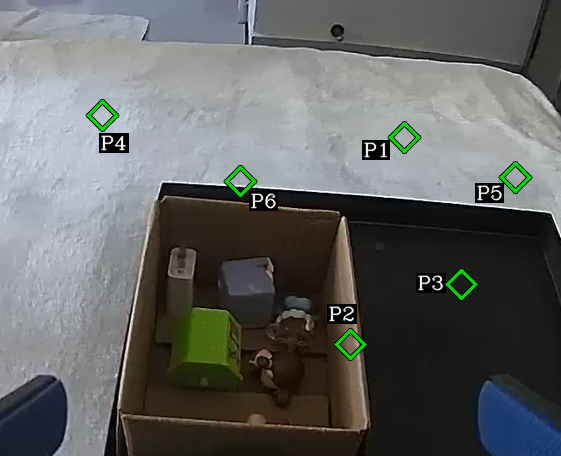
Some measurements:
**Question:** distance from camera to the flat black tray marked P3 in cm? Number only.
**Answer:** 54.9

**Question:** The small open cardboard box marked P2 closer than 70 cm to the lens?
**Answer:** Yes

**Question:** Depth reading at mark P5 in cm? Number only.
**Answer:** 69.4

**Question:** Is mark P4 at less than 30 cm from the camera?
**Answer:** No

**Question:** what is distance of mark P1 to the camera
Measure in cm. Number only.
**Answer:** 73.8

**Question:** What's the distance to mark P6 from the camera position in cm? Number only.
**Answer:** 64.9

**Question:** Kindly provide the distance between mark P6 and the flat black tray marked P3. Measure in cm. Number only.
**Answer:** 24.7

